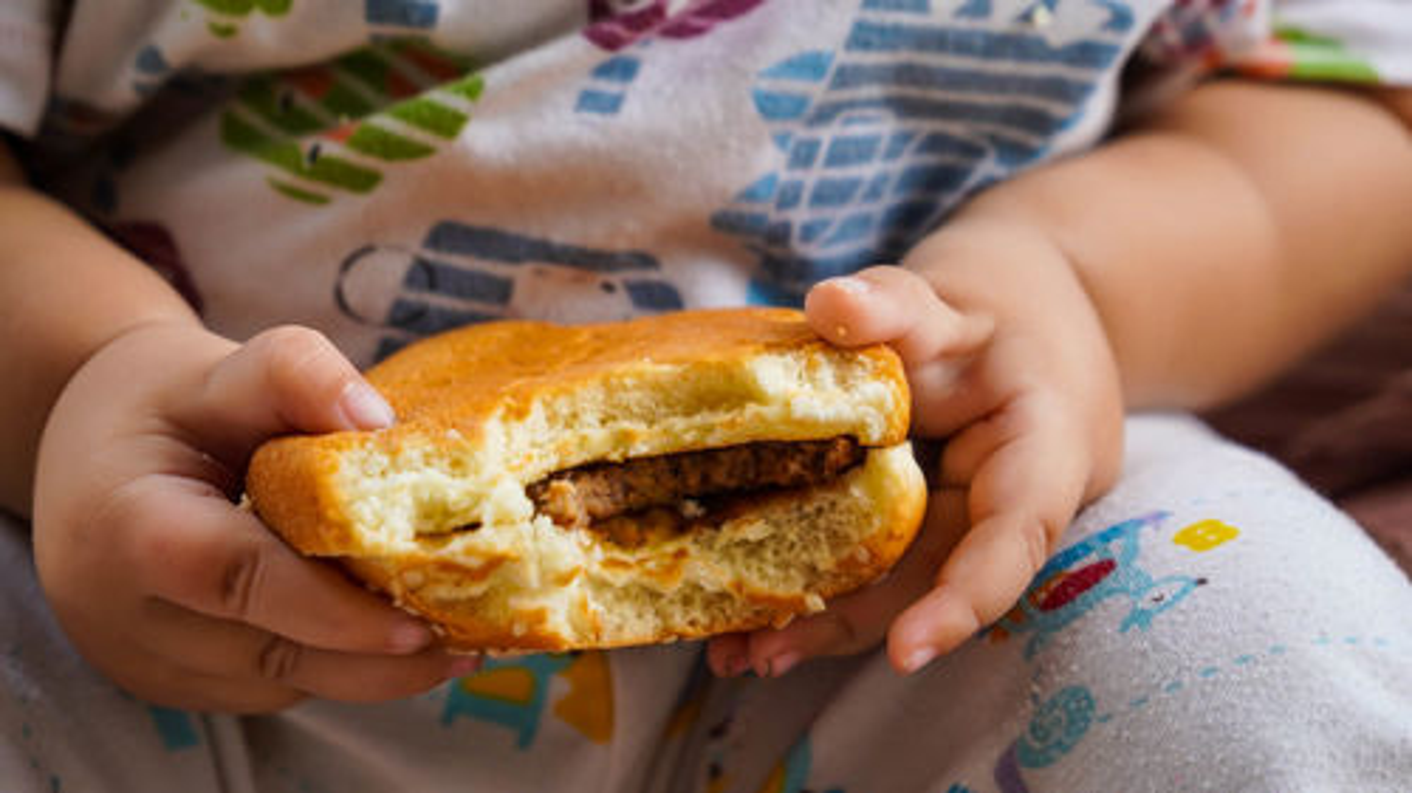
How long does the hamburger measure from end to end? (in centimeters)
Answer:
I'd put the hamburger at 9.4 centimeters.
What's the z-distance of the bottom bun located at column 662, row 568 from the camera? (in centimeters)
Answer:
Depth: 28.8 centimeters.
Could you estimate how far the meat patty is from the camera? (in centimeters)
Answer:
I'd say 29.1 centimeters.
